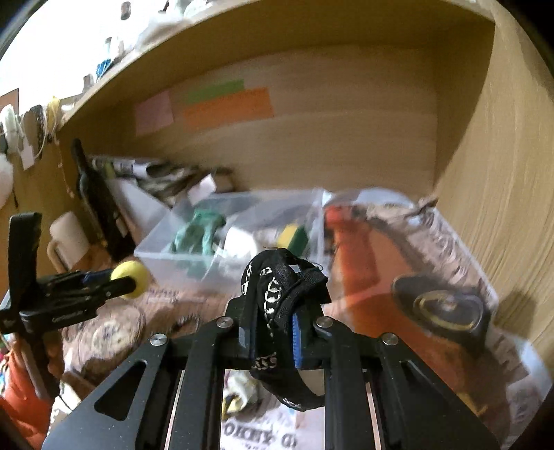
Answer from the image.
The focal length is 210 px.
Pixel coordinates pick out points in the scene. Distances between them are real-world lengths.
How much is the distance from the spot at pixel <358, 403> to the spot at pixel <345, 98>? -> 400 mm.
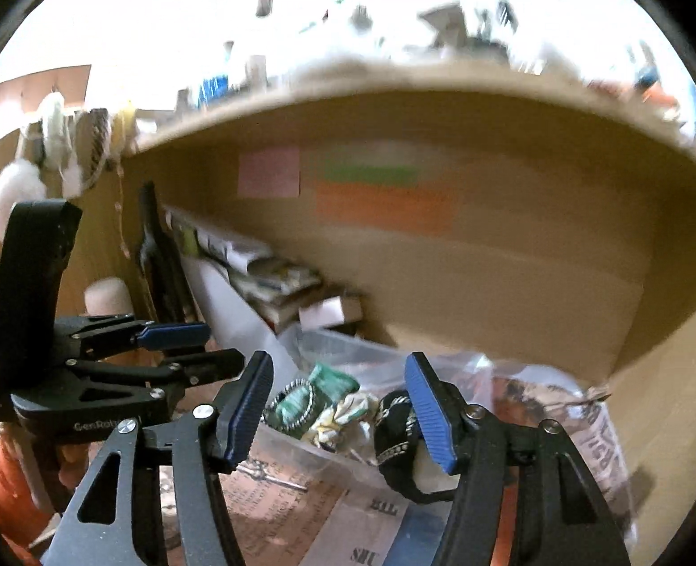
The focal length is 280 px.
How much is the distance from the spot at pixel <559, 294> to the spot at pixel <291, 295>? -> 376 mm.
